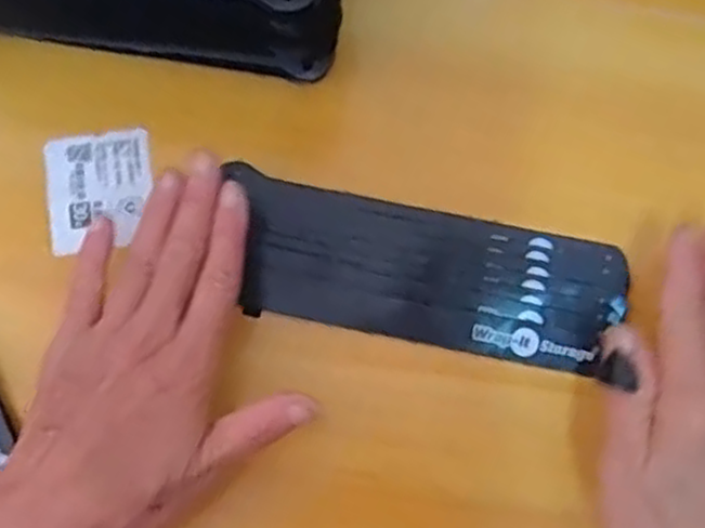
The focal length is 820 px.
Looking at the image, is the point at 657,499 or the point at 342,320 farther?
the point at 342,320

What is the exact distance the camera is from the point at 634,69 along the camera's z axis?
0.422 m

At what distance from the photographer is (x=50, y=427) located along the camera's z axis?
0.315m

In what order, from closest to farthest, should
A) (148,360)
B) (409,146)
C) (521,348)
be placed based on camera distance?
1. (148,360)
2. (521,348)
3. (409,146)

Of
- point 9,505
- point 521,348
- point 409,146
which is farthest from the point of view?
point 409,146

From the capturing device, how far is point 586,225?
397mm

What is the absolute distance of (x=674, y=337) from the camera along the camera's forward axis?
32.4cm

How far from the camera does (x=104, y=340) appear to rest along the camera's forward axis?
1.103 ft

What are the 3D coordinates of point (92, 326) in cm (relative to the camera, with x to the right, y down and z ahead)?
(-10.7, 2.6, 34.3)

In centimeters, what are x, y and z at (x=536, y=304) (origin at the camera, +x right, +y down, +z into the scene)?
(8.6, 1.9, 37.8)

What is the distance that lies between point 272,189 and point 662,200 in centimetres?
18.9

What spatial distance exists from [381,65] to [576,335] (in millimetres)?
183

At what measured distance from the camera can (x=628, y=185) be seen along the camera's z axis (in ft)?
1.316

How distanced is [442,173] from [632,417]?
167 millimetres

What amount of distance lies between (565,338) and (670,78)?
0.152 meters

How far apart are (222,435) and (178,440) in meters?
0.017

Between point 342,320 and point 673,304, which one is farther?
point 342,320

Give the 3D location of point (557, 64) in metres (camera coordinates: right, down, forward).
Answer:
(0.110, -0.107, 0.435)

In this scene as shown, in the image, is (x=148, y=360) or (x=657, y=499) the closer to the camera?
(x=657, y=499)

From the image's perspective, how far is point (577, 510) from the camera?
1.170 ft

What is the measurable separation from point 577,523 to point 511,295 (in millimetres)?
105

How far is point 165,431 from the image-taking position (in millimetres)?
319

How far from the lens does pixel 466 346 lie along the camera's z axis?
379 millimetres
